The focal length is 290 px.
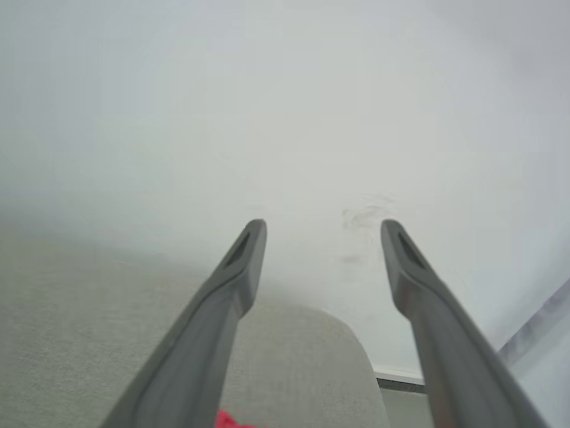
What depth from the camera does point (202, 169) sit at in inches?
19.24

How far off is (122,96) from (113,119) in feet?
0.13

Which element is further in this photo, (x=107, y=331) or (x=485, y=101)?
(x=485, y=101)

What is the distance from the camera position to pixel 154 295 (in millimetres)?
368

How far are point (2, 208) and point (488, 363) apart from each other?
0.69m

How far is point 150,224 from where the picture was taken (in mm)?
535

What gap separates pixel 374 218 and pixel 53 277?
0.46 meters

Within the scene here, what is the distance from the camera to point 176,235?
1.783ft

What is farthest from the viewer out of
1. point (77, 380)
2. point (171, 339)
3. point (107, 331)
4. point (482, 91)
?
point (482, 91)

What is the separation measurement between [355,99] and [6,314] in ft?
1.56

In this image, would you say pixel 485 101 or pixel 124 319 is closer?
pixel 124 319

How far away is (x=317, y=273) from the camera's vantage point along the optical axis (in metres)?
0.58

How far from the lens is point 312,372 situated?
34.6cm

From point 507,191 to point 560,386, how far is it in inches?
18.06

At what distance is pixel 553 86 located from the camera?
16.06 inches

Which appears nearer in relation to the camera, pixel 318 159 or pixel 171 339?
pixel 171 339

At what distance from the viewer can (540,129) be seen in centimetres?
44.0

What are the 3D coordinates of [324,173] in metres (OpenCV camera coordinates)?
(0.067, -0.070, 0.486)

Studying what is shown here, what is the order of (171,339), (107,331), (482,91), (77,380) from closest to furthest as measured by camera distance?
(171,339) < (77,380) < (107,331) < (482,91)

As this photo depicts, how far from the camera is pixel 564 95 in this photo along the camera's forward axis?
1.353ft

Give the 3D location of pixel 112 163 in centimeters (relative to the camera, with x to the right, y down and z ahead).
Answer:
(-27.2, -8.1, 48.6)

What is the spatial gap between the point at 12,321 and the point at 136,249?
279 mm

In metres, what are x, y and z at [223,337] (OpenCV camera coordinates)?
(-0.015, 0.030, 0.072)
